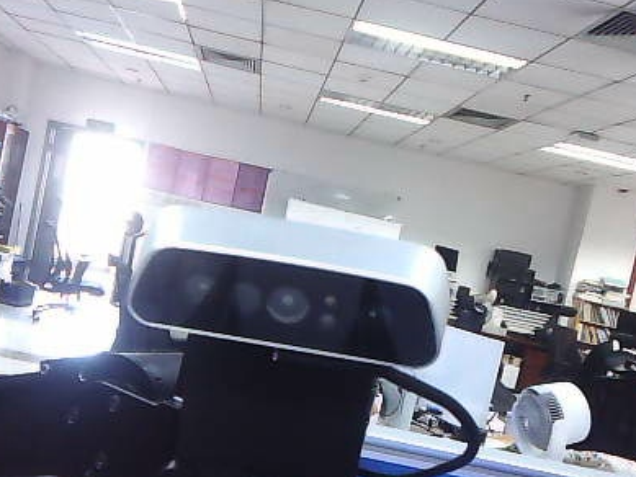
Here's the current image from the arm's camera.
Between the point at (559, 221) and the point at (257, 296), which is at greater depth? -> point at (559, 221)
Between the point at (208, 443) and the point at (515, 183), which is at greater depth? -> point at (515, 183)
Between the point at (319, 133) and the point at (349, 299), which is at greater depth? -> point at (319, 133)
Is the point at (270, 329) more distant from the camera than 30 centimetres? -> No
What is the direct line distance between the point at (319, 133) and the point at (515, 183) (centimetres)? Just the number. -> 192.5
